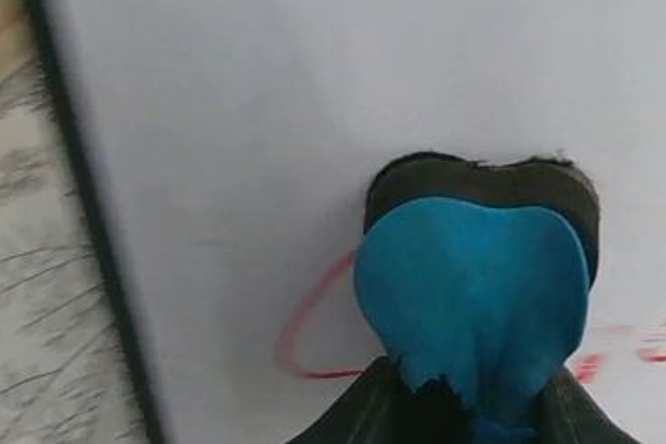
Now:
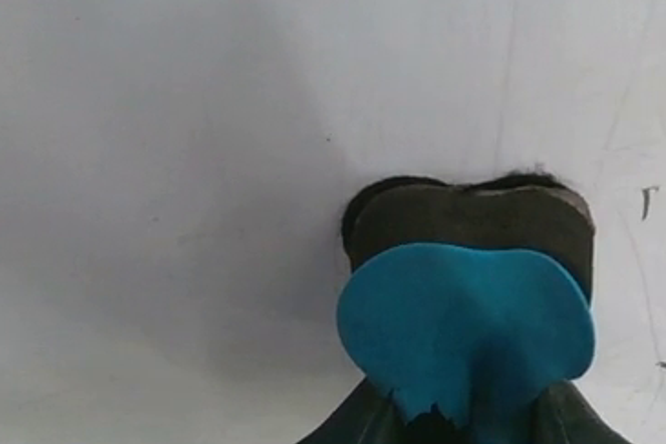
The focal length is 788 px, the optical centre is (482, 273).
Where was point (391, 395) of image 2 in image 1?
on the gripper
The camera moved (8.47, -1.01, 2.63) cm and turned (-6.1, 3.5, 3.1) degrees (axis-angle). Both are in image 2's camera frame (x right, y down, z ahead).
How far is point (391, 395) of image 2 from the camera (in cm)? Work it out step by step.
Same point in image 1: it moves with the camera, so can't triangulate
Depth ≈ 11.9 cm
